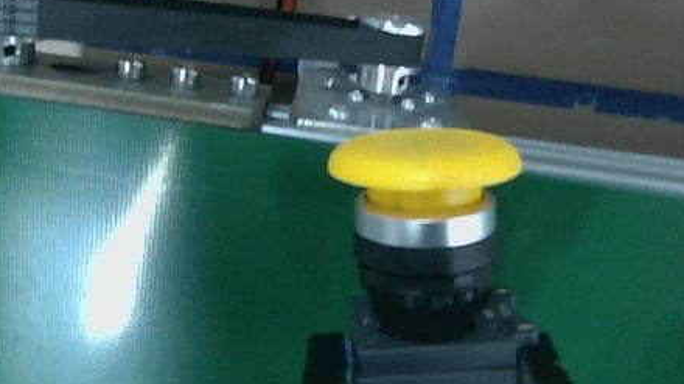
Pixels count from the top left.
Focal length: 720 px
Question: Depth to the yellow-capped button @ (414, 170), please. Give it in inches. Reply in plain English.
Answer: The yellow-capped button @ (414, 170) lies at roughly 5.8 in from the camera.

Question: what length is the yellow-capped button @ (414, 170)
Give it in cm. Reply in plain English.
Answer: Judging from the image, the yellow-capped button @ (414, 170) is about 4.1 cm long.

